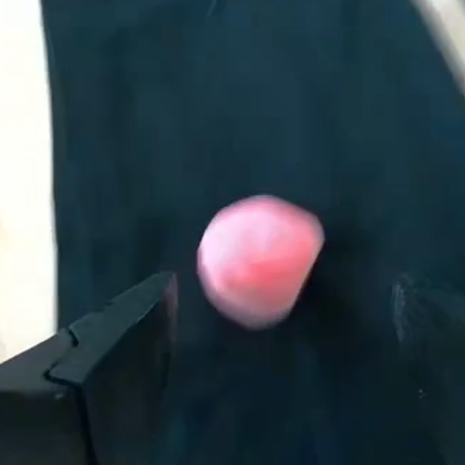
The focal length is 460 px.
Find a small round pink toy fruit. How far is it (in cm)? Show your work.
Pixel: (260, 245)
Opposite edges: (203, 234), (304, 282)
Size in pixels = √((304 − 203)² + (282 − 234)²) = 112 px
True size ≈ 3.2 cm
Distance from the camera = focal length × true size ÷ size in pixels = 460 × 3.2 ÷ 112 = 13.1 cm
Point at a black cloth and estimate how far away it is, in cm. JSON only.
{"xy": [252, 79], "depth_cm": 17.2}
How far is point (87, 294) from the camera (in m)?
0.14
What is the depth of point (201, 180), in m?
0.16
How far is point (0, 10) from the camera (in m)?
0.18
